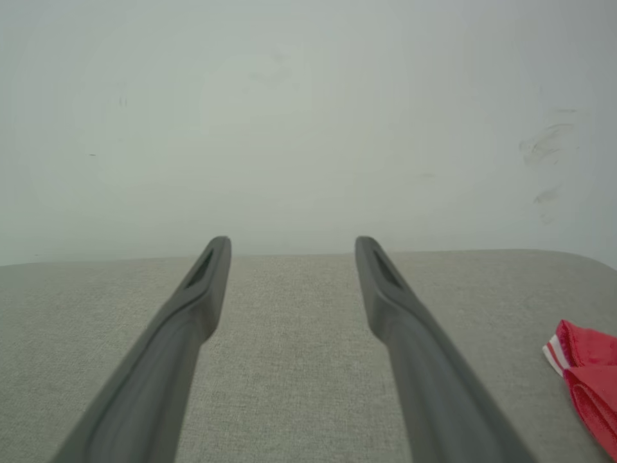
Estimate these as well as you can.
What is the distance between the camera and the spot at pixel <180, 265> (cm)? 47.1 centimeters.
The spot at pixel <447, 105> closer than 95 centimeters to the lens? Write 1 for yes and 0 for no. 1
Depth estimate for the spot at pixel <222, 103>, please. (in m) 0.541 meters.
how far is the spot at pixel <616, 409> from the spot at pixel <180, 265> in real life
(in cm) 48.1 centimeters.
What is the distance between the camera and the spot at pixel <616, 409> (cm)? 19.5 centimeters.
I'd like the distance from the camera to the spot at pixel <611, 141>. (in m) 0.517 meters.
